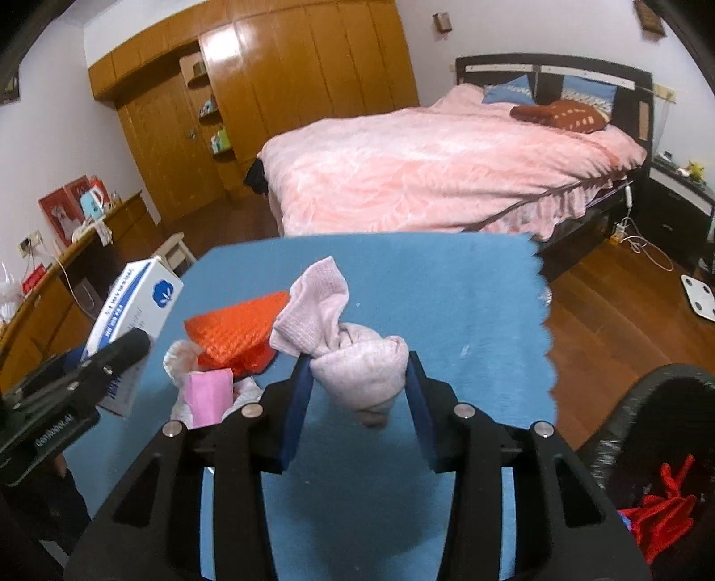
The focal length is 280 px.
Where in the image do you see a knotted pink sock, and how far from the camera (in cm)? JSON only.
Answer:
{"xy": [358, 367], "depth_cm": 10.6}

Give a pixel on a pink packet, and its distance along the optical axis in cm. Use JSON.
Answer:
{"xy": [208, 398], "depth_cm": 17.3}

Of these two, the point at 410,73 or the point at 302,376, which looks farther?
the point at 410,73

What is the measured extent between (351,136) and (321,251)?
2.891 ft

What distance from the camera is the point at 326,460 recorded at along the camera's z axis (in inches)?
7.01

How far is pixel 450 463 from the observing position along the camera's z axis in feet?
0.202

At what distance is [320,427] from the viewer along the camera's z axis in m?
0.201

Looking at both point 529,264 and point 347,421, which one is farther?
point 529,264

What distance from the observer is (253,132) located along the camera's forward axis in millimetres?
2386

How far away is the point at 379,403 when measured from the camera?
106 mm

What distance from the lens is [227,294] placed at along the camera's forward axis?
0.379 metres

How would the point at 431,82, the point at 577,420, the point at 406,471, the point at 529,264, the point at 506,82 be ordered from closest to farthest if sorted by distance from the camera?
the point at 406,471
the point at 529,264
the point at 577,420
the point at 506,82
the point at 431,82

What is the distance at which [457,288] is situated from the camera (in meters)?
0.284

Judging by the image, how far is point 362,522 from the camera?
0.447ft

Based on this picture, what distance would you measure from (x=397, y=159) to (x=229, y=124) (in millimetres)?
2622

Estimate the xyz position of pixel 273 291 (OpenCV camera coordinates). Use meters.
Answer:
(-0.114, -0.002, 0.355)

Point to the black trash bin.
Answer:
(644, 402)

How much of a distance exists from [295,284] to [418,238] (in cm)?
29.0

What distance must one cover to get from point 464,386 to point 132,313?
244mm

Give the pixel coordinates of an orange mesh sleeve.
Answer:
[233, 335]

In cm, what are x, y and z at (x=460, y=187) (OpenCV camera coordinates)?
(23.0, -24.0, 55.6)
